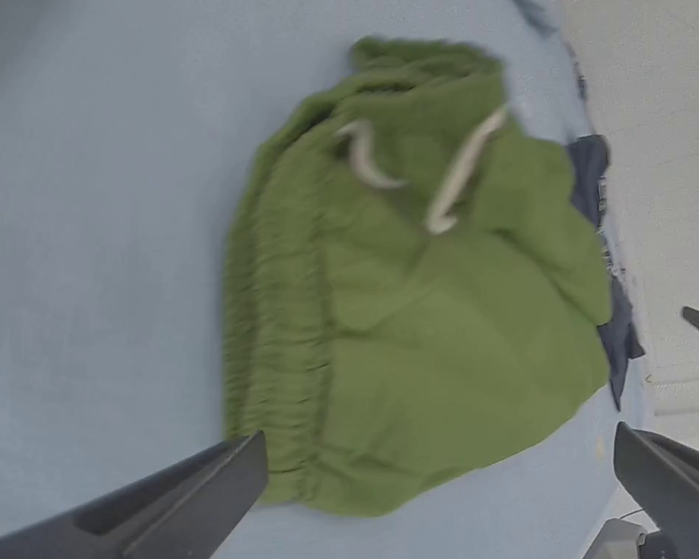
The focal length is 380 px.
1. Camera-to-spot at (664, 415) range? A rough figure will do. Answer in a sentence.
The distance between the lens and the spot at (664, 415) is 26 inches.
2. Tell me the distance from the viewpoint to the spot at (278, 137). A rough figure will do. Answer in a sentence.
Relative to the camera, the spot at (278, 137) sits at a depth of 6 inches.
3. I want to know how far the spot at (217, 361) is from the camera. A rough figure will do. Answer in a sentence.
Measured from the camera, the spot at (217, 361) is 6 inches away.
4. Judging from the image, how far is the spot at (217, 361) from the spot at (371, 188)? A rough figure will do. Answer in a sentence.
The straight-line distance between the spot at (217, 361) and the spot at (371, 188) is 4 inches.
5. Distance, the spot at (664, 415) to the spot at (181, 93)? A rough figure will do. Answer in a sentence.
The segment joining the spot at (664, 415) and the spot at (181, 93) has a length of 40 inches.
6. Tell me the distance from the viewpoint to the spot at (371, 188). A rough figure will do. Answer in a sentence.
Relative to the camera, the spot at (371, 188) sits at a depth of 7 inches.
7. how far apart the spot at (347, 140) and the spot at (458, 361)
A rough figure will do. Answer in a sentence.
Measured in 3D, the distance from the spot at (347, 140) to the spot at (458, 361) is 5 inches.
